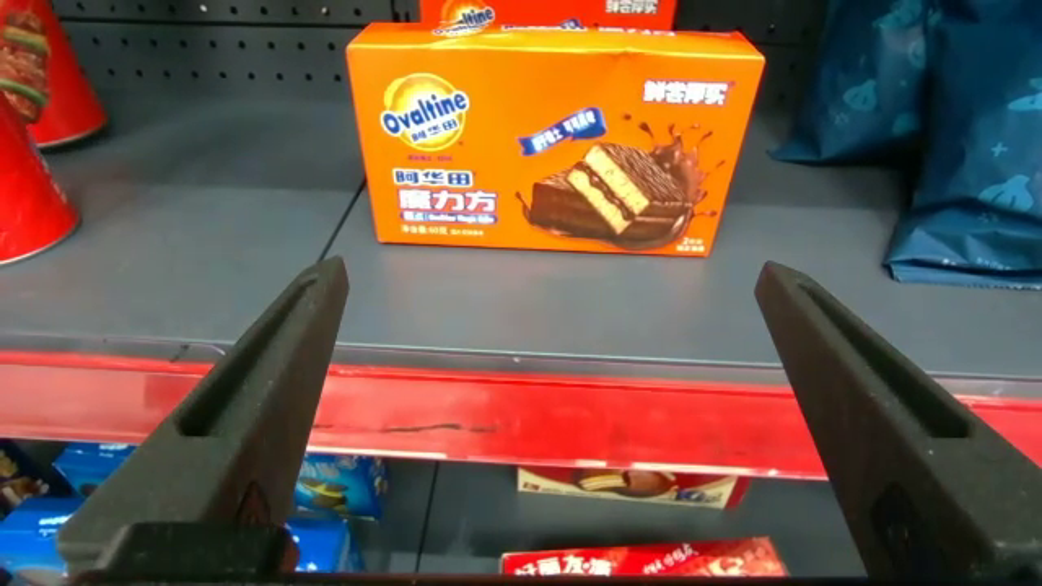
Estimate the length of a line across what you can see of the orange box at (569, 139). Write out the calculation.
Actual size ≈ 16.5 cm
Edge pixels: (361, 133), (740, 145)
Size in pixels = √((740 - 361)² + (145 - 133)²) = 379 px
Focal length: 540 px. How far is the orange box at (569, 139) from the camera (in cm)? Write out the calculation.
Depth = focal length × actual size / size in pixels = 540 × 16.5 / 379 = 23.5 cm
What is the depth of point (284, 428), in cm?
8.8
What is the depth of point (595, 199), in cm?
25.0
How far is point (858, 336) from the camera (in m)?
0.096
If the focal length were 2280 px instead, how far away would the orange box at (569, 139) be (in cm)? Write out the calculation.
Depth = focal length × actual size / size in pixels = 2280 × 16.5 / 379 = 99.3 cm
